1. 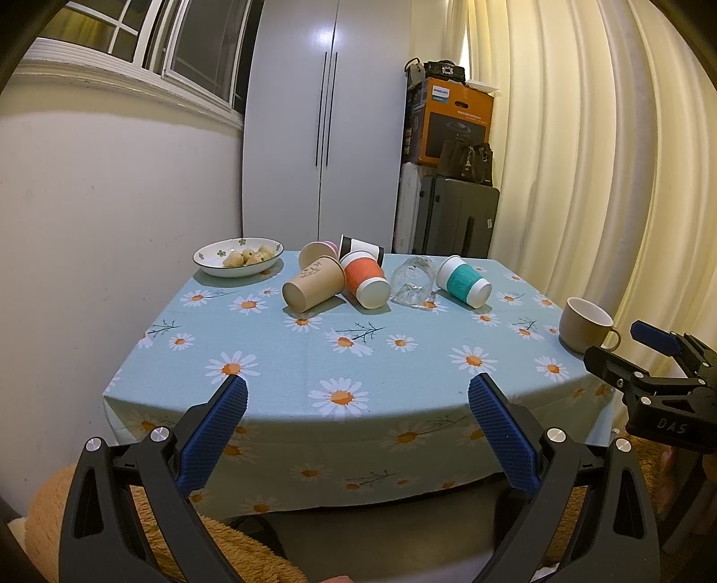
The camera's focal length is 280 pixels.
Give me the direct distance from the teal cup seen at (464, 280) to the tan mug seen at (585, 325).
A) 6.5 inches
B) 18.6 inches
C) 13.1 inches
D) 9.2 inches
D) 9.2 inches
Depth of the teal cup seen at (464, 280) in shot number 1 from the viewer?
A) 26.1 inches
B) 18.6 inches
B) 18.6 inches
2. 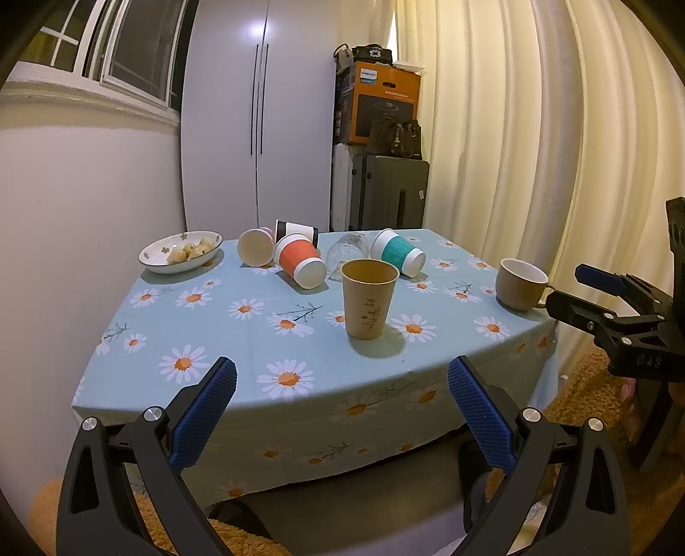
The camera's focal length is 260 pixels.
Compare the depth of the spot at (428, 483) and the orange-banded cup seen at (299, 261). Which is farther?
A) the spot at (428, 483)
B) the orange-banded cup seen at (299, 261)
A) the spot at (428, 483)
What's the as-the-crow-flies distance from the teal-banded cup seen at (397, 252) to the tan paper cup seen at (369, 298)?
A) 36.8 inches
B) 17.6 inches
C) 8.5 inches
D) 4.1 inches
C) 8.5 inches
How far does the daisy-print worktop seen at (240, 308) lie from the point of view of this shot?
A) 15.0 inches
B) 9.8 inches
A) 15.0 inches
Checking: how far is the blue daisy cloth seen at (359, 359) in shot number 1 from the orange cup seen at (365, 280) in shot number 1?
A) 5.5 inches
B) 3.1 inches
A) 5.5 inches
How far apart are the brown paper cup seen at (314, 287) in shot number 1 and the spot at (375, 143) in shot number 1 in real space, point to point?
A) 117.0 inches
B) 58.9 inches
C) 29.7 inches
B) 58.9 inches
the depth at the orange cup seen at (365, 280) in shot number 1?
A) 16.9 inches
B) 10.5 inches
A) 16.9 inches
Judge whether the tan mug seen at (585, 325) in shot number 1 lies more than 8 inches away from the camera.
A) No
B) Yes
B) Yes
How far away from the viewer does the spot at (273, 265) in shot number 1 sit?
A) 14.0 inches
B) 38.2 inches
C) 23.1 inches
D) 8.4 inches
C) 23.1 inches
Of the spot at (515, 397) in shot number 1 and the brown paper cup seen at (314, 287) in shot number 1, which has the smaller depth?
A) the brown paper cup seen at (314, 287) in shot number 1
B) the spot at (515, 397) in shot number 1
B) the spot at (515, 397) in shot number 1
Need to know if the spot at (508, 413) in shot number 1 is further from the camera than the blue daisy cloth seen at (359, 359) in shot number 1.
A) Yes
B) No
B) No
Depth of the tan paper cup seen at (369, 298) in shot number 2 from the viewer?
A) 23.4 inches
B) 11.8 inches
B) 11.8 inches
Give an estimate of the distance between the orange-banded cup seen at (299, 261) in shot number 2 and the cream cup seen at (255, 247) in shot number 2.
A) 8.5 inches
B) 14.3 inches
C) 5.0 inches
C) 5.0 inches
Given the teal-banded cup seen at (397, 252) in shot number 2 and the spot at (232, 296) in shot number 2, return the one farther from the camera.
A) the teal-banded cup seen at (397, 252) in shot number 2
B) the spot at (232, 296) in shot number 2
A) the teal-banded cup seen at (397, 252) in shot number 2
